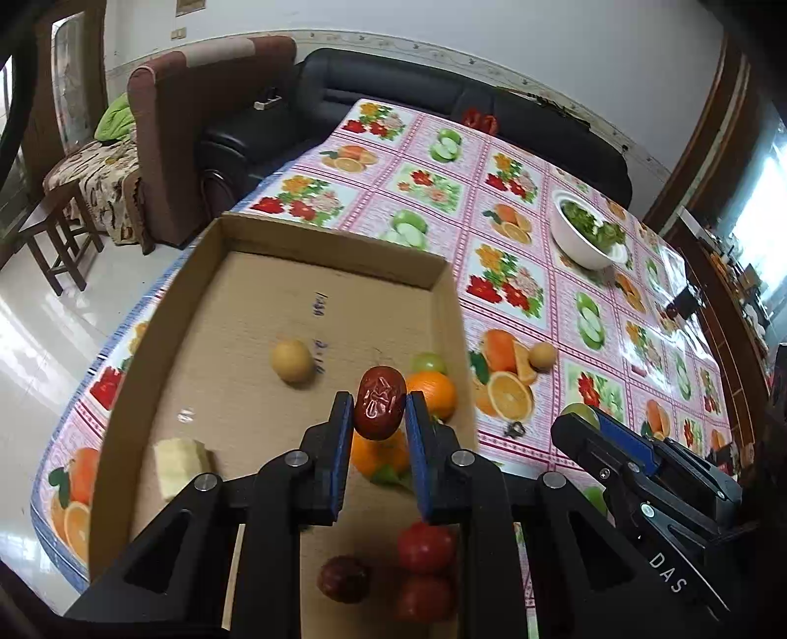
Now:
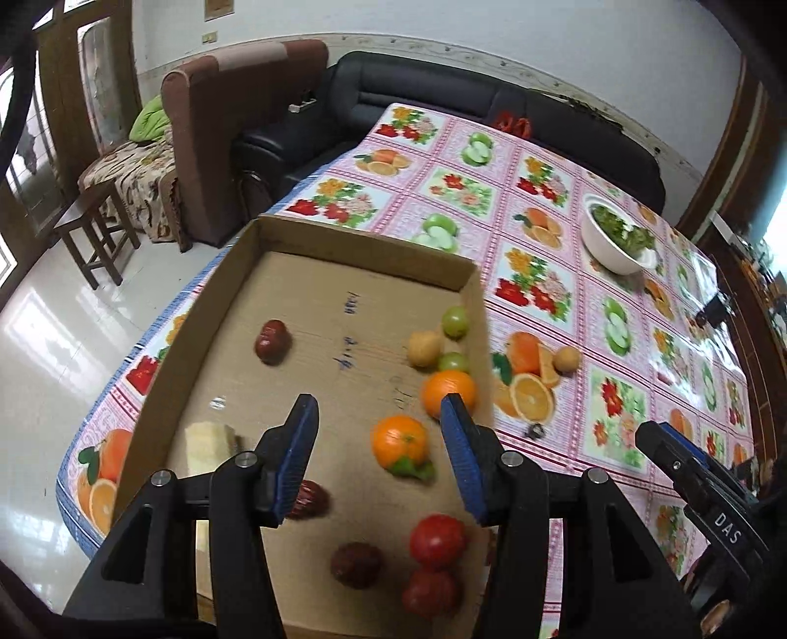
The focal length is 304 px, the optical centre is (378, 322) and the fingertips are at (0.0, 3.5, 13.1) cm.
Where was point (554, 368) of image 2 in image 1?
[529, 364]
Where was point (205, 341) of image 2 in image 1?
[169, 349]
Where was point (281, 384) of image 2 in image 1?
[250, 393]
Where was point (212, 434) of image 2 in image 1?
[181, 450]
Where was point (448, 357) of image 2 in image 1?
[424, 358]
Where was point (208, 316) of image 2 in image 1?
[172, 322]
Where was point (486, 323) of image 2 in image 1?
[461, 322]
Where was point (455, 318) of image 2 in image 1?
[428, 318]
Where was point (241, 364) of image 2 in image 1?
[208, 373]
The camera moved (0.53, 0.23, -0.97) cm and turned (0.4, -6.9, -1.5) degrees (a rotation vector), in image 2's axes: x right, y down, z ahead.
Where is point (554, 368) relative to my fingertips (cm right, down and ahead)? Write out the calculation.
Match in image 1: (529, 364)
Lens distortion: too large to triangulate
Estimated depth ≈ 24.1 cm
Right of the camera ≈ 15.9 cm
Down from the camera ≈ 4.1 cm
Offset = (right, down, depth) − fingertips = (15.9, 4.1, 24.1) − (0.0, 3.5, 13.1) = (15.9, 0.6, 11.0) cm
Between the fingers? no
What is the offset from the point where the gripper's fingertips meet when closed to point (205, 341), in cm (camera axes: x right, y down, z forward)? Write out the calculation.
Match in image 1: (169, 349)
Lens distortion: too large to triangulate
Estimated depth ≈ 20.0 cm
Right of the camera ≈ -12.9 cm
Down from the camera ≈ 1.4 cm
Offset = (right, down, depth) − fingertips = (-12.9, 1.4, 20.0) − (0.0, 3.5, 13.1) = (-12.9, -2.1, 6.9) cm
Between the fingers? no
